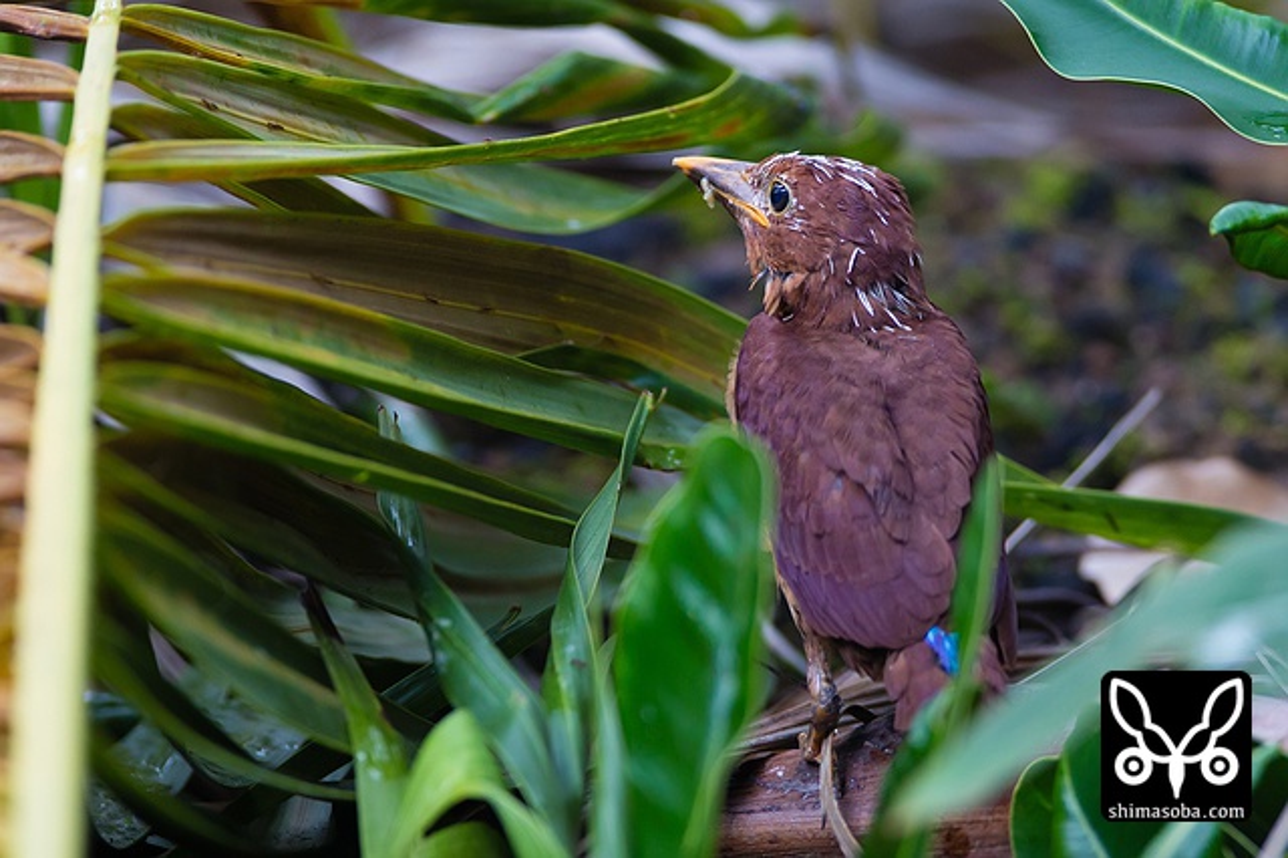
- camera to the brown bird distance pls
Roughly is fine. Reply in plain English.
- About 54 cm from the camera.
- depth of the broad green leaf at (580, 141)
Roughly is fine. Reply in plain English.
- Depth: 54 cm.
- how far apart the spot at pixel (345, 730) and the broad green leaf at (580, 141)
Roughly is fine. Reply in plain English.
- About 16 cm, straight-line.
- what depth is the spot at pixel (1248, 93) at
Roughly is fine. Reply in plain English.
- Somewhere near 56 cm.
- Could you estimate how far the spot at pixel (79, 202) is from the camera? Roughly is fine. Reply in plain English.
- 46 cm from the camera.
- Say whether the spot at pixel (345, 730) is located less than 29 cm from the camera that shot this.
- no
